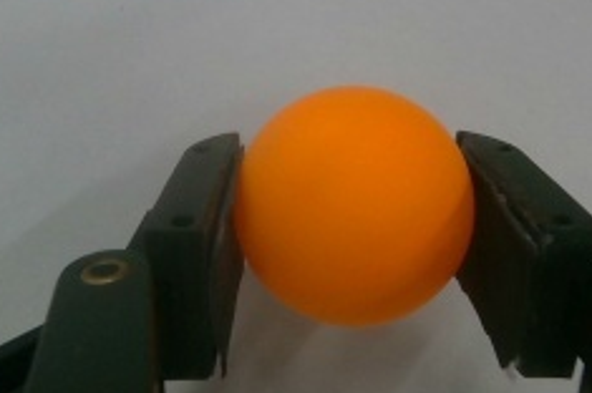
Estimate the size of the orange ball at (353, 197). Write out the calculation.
Real span ≈ 3.6 cm
Endpoints: (353, 86), (353, 323)
Span in the image = 323 - 86 = 237 px
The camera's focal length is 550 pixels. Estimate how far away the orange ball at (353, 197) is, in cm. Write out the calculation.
Distance from the camera = focal length · real span / span in the image = 550 · 3.6 / 237 = 8.4 cm
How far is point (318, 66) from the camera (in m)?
0.158
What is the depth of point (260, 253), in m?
0.083
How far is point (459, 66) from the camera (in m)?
0.168
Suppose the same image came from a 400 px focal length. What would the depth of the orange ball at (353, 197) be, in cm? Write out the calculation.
Distance from the camera = focal length · real span / span in the image = 400 · 3.6 / 237 = 6.1 cm
